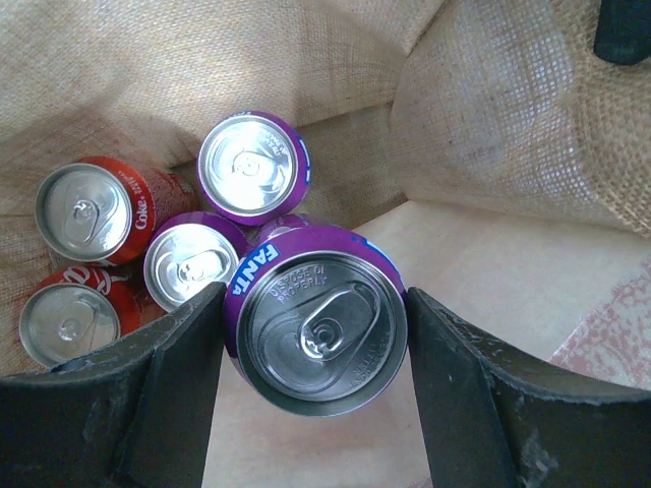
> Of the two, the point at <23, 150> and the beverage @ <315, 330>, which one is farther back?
the point at <23, 150>
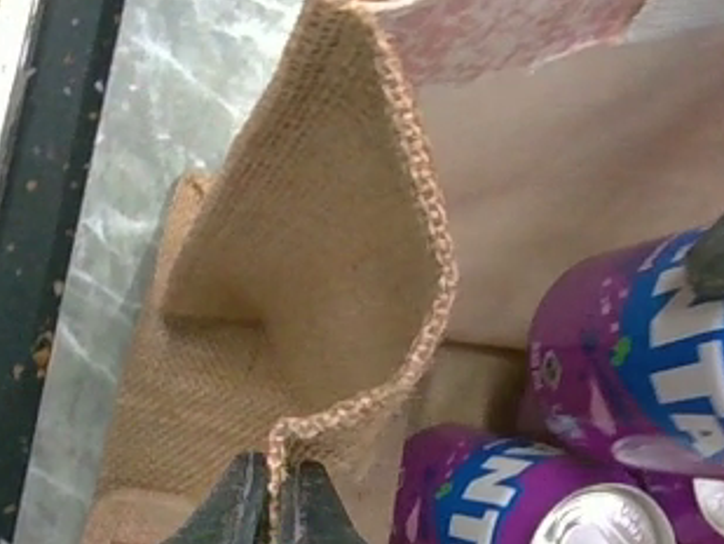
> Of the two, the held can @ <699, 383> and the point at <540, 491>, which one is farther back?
the point at <540, 491>
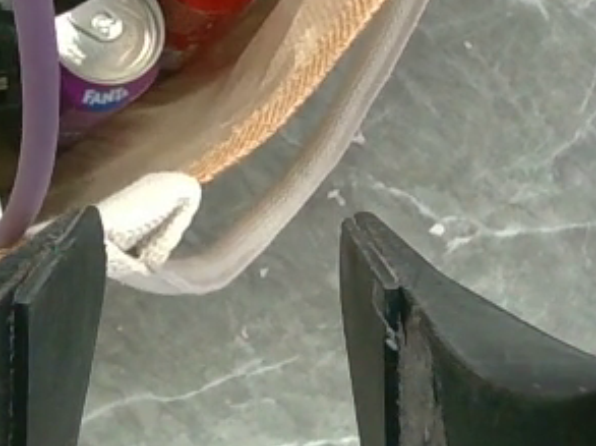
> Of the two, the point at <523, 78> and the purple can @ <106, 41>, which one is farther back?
the point at <523, 78>
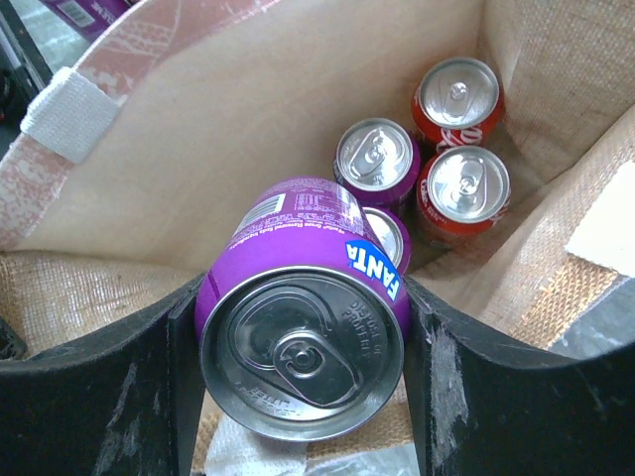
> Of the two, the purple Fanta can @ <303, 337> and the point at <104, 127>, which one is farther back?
the point at <104, 127>
